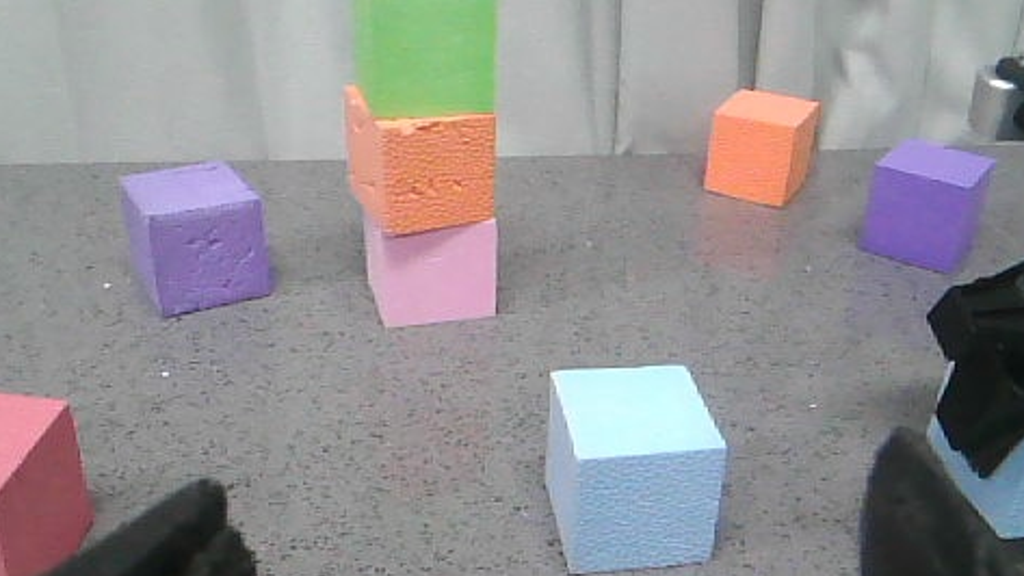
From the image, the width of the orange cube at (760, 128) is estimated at 7.3cm.
